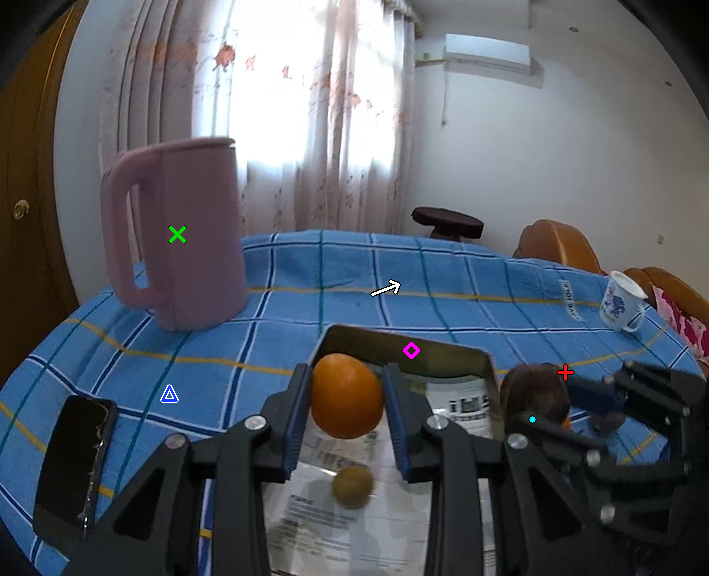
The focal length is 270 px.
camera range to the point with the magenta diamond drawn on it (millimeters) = 233
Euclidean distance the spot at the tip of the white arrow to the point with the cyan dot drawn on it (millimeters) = 309
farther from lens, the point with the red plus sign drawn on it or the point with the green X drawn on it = point with the green X drawn on it
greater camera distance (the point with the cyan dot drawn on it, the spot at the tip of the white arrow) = spot at the tip of the white arrow
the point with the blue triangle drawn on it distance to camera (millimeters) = 196
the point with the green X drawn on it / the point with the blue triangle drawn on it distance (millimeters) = 157
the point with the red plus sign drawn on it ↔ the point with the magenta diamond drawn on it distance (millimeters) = 138
